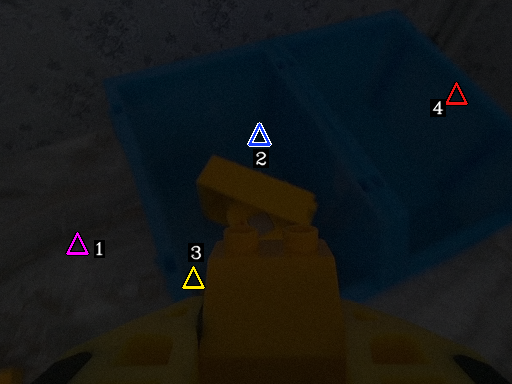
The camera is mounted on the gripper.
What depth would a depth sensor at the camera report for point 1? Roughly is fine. 32 cm
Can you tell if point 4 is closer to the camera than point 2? yes
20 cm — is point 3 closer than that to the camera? no
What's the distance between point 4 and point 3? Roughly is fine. 30 cm
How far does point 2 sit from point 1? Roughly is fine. 22 cm
